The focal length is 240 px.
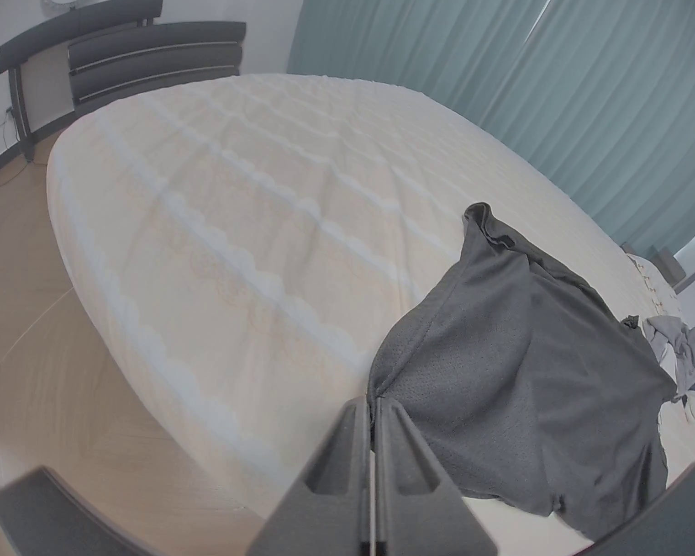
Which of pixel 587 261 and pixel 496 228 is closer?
pixel 496 228

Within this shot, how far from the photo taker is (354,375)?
0.13 metres

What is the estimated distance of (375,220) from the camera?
21.6 cm

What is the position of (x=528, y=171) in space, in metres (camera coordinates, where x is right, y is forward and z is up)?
(0.708, 0.732, 0.431)

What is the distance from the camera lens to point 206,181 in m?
0.19

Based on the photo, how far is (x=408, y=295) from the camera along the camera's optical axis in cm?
17.5

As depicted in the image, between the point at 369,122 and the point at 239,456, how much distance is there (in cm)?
48.7

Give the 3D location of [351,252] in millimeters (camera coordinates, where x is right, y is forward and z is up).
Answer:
(3, 187, 20)

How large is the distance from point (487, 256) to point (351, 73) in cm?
191.5

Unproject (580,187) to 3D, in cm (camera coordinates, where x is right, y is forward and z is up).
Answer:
(141.6, 99.3, 56.7)

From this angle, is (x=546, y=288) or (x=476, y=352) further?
(x=546, y=288)

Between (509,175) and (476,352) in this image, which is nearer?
(476,352)

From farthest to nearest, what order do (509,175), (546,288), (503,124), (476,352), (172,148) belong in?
(503,124)
(509,175)
(546,288)
(172,148)
(476,352)

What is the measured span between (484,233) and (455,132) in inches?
22.39

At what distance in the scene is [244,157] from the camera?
22.1 centimetres

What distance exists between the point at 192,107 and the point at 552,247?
24.58 inches

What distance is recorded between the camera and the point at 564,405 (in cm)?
14.1

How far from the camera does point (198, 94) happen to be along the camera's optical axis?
0.928 feet

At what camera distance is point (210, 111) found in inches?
10.37

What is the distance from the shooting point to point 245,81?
1.175ft

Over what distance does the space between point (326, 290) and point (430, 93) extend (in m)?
1.70

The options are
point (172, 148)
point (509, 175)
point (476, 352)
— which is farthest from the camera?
point (509, 175)

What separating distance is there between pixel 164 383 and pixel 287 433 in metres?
0.07
